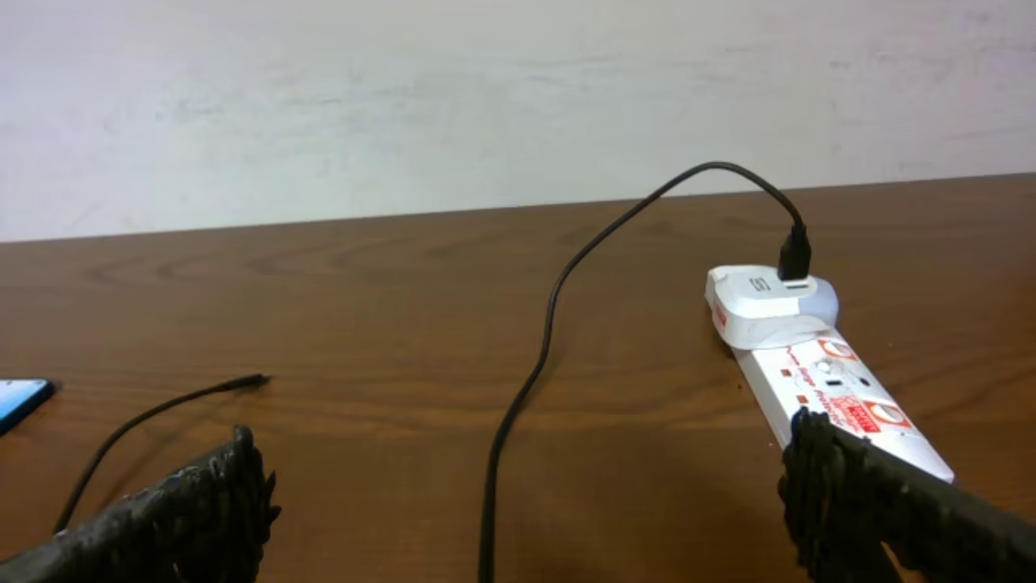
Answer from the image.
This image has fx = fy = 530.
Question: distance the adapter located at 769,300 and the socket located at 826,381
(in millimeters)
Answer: 55 millimeters

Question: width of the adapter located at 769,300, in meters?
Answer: 0.051 meters

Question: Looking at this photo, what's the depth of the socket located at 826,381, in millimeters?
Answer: 297 millimeters

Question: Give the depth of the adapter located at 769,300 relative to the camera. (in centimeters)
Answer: 31.7 centimeters

